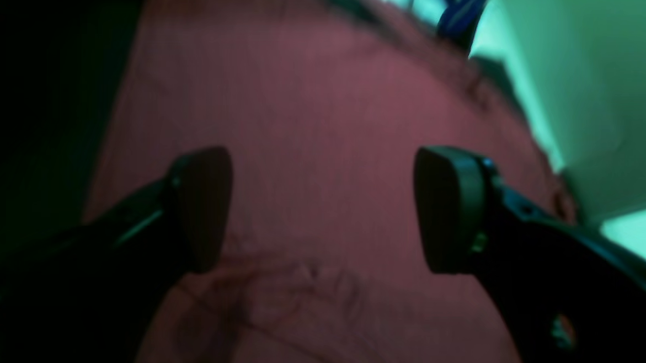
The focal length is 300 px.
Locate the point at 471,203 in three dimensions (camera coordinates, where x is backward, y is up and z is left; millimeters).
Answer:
(-74, -6, -37)

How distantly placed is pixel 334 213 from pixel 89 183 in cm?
17.9

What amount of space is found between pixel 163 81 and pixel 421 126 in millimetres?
287

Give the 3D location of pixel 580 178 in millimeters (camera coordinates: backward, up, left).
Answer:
(-569, 6, -502)

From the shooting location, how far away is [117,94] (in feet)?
0.73

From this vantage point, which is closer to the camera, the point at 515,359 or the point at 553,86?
the point at 515,359

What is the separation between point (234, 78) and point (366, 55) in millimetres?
181

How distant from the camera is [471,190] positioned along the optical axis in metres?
0.07

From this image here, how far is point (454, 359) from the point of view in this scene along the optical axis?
0.27 m

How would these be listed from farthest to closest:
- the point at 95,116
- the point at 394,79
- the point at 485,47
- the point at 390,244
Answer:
the point at 485,47 → the point at 394,79 → the point at 390,244 → the point at 95,116

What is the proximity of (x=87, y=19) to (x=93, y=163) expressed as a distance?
0.404 feet

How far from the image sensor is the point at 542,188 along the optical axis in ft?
1.53

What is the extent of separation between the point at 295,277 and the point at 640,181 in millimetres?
631

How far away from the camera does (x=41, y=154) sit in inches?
7.41

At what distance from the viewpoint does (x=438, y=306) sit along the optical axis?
0.29m

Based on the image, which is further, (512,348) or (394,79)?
(394,79)

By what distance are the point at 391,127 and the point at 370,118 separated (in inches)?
1.19

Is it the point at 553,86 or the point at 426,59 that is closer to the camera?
the point at 426,59

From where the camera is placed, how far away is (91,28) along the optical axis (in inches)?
9.12

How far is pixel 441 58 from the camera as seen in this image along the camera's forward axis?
18.36 inches

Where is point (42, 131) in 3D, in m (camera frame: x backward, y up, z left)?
(-0.193, 0.032, 0.180)

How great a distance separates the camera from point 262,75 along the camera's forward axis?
0.947ft

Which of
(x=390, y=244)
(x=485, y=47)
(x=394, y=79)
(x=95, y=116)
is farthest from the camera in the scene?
(x=485, y=47)
